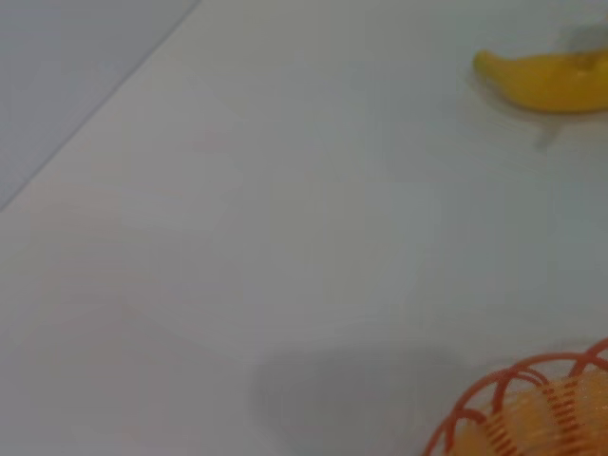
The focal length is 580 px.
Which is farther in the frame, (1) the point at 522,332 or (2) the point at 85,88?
(2) the point at 85,88

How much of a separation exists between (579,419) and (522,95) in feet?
0.762

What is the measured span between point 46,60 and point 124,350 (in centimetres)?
23.0

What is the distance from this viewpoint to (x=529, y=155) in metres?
0.375

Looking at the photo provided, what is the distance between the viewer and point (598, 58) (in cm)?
37.8

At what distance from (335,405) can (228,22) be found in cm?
39.3

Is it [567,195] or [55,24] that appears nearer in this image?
[567,195]

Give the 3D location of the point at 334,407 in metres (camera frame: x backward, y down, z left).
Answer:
(-0.288, 0.088, -0.018)

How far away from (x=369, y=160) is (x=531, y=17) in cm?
19.9

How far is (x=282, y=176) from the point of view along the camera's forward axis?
40.3cm

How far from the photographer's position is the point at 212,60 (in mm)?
513

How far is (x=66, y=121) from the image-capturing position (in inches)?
18.11

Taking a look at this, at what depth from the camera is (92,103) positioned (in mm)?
478

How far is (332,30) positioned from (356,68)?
0.208ft

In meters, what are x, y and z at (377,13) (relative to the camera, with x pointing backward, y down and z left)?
(-0.513, -0.191, -0.070)

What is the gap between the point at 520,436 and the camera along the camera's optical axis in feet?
0.769

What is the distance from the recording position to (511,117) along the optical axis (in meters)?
0.400

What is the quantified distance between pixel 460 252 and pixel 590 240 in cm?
7.0

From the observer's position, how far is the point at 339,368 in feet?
0.987

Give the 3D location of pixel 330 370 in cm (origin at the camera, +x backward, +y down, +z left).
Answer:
(-30.1, 7.3, -1.7)

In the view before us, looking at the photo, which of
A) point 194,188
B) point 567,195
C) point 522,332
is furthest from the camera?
point 194,188

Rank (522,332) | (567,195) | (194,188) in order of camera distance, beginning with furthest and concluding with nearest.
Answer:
(194,188), (567,195), (522,332)
